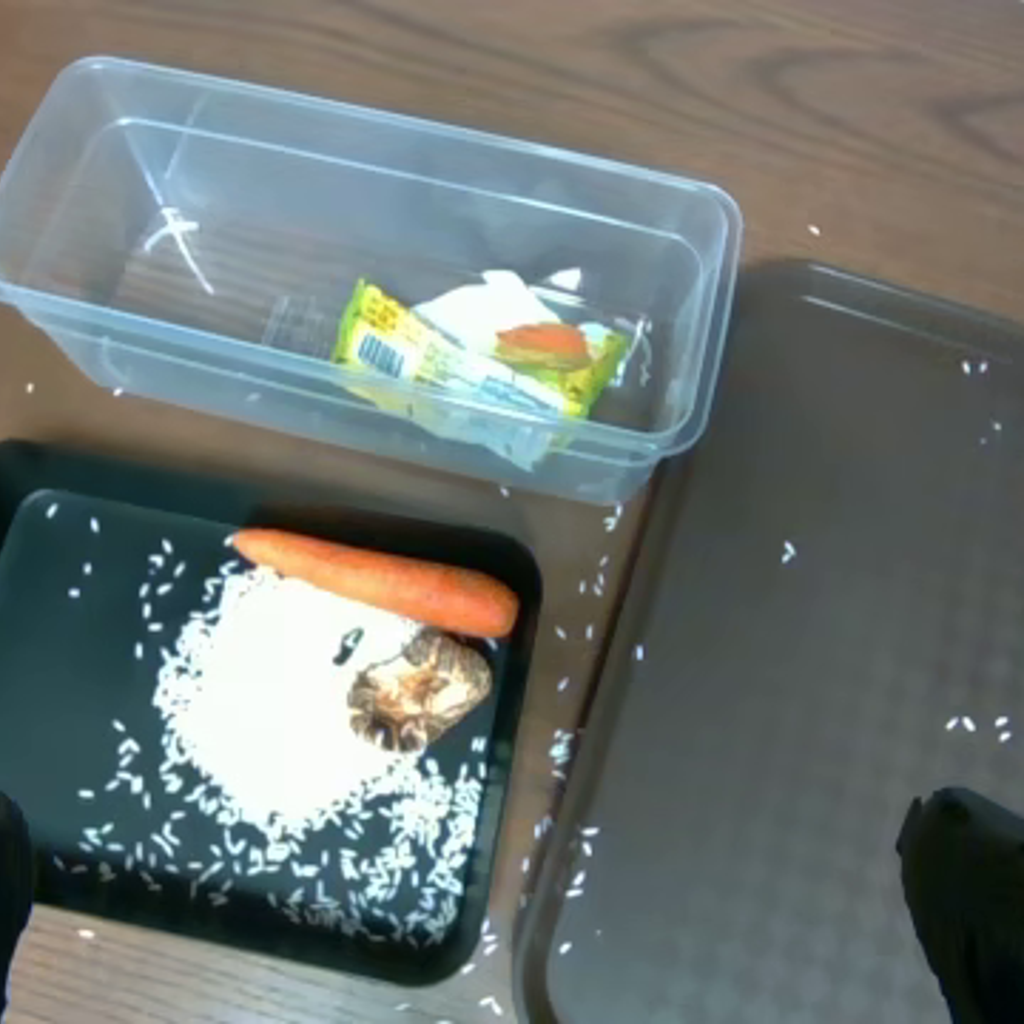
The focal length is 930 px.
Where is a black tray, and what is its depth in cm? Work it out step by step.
Pixel: (7, 681)
Endpoints: (140, 922), (238, 483)
Size in pixels = sqrt((238 - 140)**2 + (922 - 483)**2) = 450 px
Actual size ~ 19.8 cm
Distance = focal length * actual size / size in pixels = 930 * 19.8 / 450 = 40.9 cm
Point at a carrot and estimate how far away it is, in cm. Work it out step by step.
Pixel: (430, 593)
Endpoints: (235, 544), (516, 614)
Size in pixels = sqrt((516 - 235)**2 + (614 - 544)**2) = 290 px
Actual size ~ 13.5 cm
Distance = focal length * actual size / size in pixels = 930 * 13.5 / 290 = 43.3 cm
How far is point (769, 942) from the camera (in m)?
0.389
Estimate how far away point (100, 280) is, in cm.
47.9
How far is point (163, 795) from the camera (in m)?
0.405
